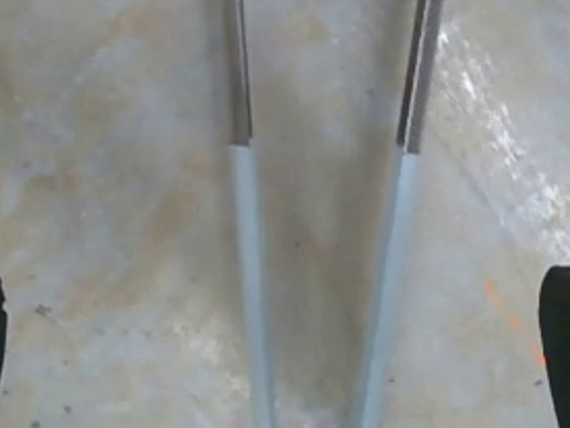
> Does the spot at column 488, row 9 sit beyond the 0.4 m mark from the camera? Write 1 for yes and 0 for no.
0
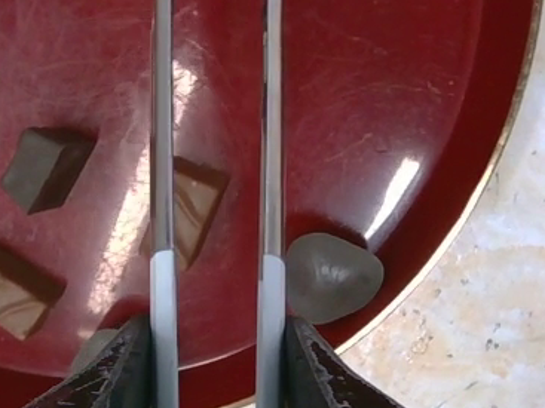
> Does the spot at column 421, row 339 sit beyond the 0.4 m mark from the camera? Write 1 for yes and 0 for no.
0
